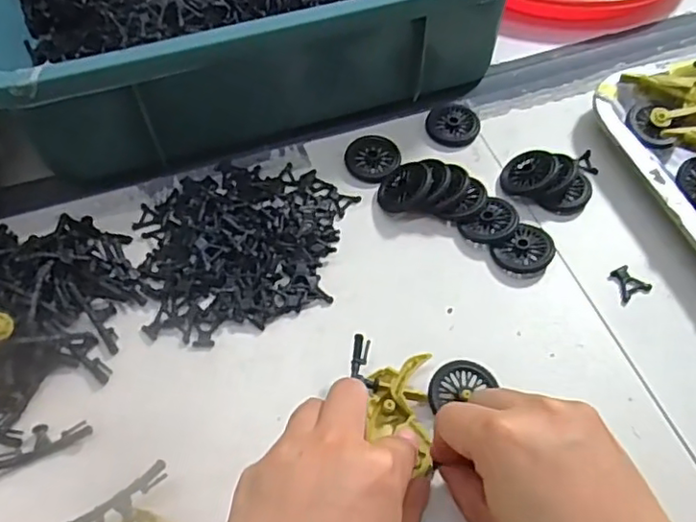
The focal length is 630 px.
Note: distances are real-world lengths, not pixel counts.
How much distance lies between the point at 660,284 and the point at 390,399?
180mm

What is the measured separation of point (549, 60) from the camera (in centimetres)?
47.7

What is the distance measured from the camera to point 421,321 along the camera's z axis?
361 millimetres

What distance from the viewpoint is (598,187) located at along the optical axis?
0.407m

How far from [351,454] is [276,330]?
0.428ft

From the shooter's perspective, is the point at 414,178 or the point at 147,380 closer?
the point at 147,380

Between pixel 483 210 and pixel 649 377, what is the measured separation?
136 mm

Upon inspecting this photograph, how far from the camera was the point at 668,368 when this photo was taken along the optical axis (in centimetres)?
33.7

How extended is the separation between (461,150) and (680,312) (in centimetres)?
17.3

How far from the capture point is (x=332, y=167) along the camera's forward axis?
0.423m

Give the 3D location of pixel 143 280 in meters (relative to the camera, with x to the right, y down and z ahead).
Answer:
(-0.120, 0.012, 0.373)

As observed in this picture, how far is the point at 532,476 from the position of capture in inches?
8.86

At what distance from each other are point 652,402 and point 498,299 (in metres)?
0.098

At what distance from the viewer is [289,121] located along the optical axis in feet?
1.468

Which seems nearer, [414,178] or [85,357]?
[85,357]

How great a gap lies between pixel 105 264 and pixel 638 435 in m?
0.309

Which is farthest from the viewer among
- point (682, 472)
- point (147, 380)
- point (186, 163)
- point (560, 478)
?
point (186, 163)

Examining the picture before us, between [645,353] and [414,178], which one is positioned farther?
[414,178]

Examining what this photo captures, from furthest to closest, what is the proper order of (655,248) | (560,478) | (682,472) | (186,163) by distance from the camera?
(186,163), (655,248), (682,472), (560,478)

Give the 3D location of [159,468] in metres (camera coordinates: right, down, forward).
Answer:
(-0.087, 0.097, 0.294)

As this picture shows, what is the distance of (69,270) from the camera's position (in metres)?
0.360

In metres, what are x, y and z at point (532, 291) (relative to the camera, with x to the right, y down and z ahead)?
(0.109, 0.018, 0.367)

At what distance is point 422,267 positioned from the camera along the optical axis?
0.380 meters
